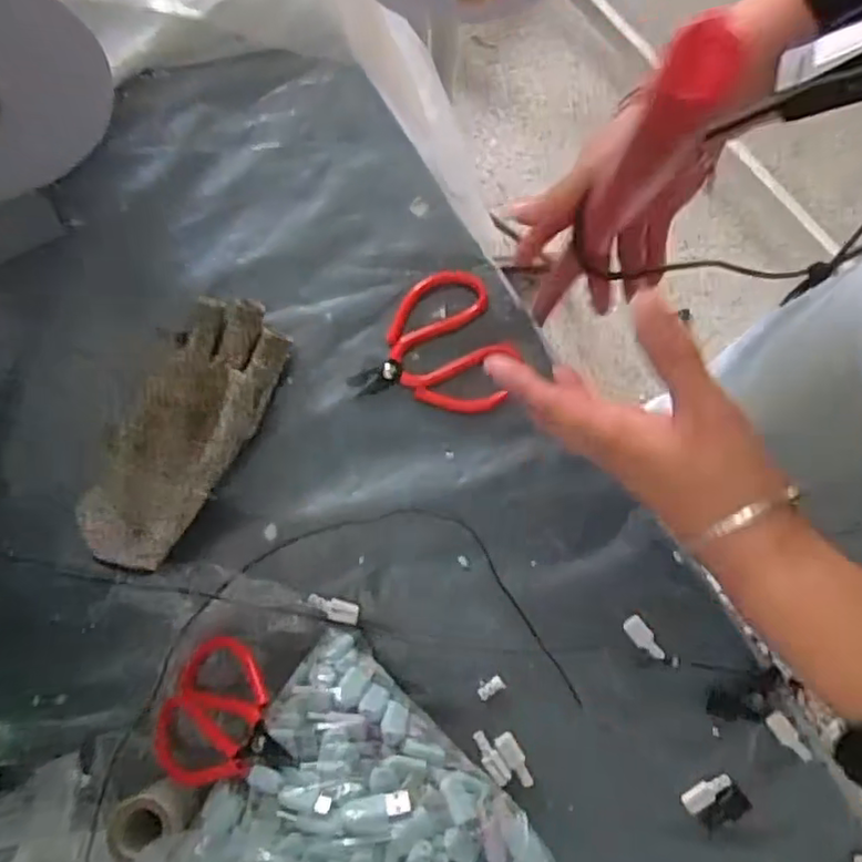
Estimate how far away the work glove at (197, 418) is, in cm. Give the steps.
Opposite edges: (254, 301), (107, 564)
Actual size: about 19.5 cm
Apparent size = sqrt((254 - 107)^2 + (564 - 301)^2) = 301 px
Focal length: about 690 px
Distance = focal length * actual size / apparent size = 690 * 19.5 / 301 = 44.7 cm
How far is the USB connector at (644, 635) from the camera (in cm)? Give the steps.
Opposite edges: (629, 617), (662, 661)
Actual size: about 3.6 cm
Apparent size = sqrt((662 - 629)^2 + (661 - 617)^2) = 55 px
Distance = focal length * actual size / apparent size = 690 * 3.6 / 55 = 45.2 cm
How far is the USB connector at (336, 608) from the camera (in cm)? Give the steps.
Opposite edges: (307, 603), (359, 616)
Actual size: about 3.5 cm
Apparent size = sqrt((359 - 307)^2 + (616 - 603)^2) = 54 px
Distance = focal length * actual size / apparent size = 690 * 3.5 / 54 = 44.7 cm
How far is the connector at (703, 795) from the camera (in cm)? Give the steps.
Opposite edges: (685, 808), (729, 776)
Actual size: about 3.4 cm
Apparent size = sqrt((729 - 685)^2 + (808 - 776)^2) = 54 px
Distance = focal length * actual size / apparent size = 690 * 3.4 / 54 = 43.4 cm
